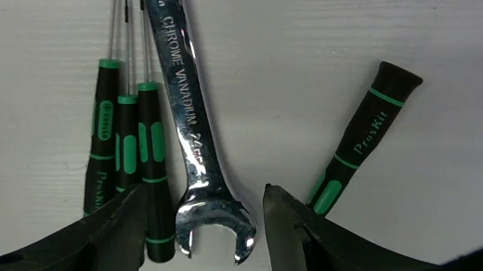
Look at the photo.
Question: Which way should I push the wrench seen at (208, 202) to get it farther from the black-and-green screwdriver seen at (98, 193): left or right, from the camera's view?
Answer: Right

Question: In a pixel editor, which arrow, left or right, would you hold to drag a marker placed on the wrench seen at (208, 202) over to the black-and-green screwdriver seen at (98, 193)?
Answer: Left

